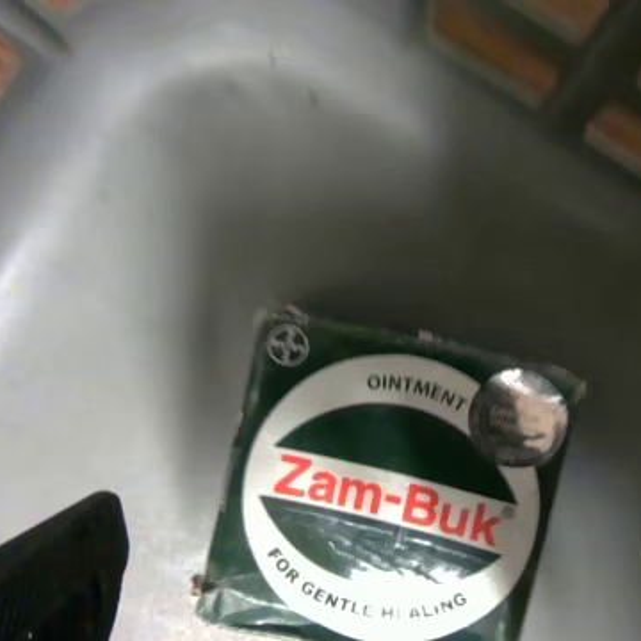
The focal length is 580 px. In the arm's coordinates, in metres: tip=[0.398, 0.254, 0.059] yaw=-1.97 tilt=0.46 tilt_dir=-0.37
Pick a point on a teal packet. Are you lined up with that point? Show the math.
Teal packet: at (399, 453)
Going straight down, the gripper lands at: (381, 503)
Offset right in the picture ≈ 0.004 m
Offset up in the picture ≈ 0.009 m
Picture right, in the arm's axes = (cos(yaw), sin(yaw)) = (cos(-1.97), sin(-1.97)) = (-0.389, -0.921)
Picture up, in the arm's axes = (-sin(yaw), cos(yaw)) = (0.921, -0.389)
Move = offset right · picture right + offset up · picture up = 0.004 · (-0.389, -0.921) + 0.009 · (0.921, -0.389) = (0.007, -0.007) m
New position = tip + move = (0.398, 0.254) + (0.007, -0.007) = (0.405, 0.247) m
Length of the move = √(0.007² + (-0.007)²) = 0.010 m
Lined up (within 0.02 m)? 0.010 < 0.02, so yes
